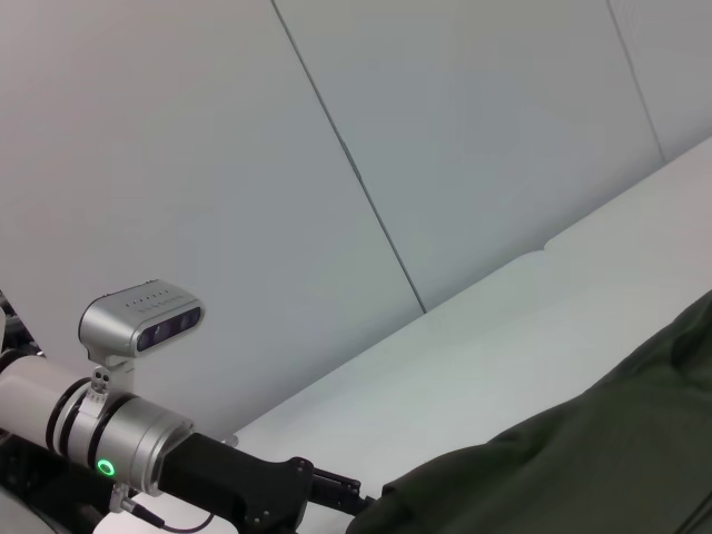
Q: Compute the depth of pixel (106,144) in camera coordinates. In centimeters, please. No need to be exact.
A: 70
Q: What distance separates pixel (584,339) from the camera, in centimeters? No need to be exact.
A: 58
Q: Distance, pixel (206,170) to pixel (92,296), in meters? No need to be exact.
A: 0.18
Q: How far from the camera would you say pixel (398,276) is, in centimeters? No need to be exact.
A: 83
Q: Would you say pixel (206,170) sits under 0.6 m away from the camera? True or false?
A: false
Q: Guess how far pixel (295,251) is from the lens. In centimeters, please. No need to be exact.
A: 78
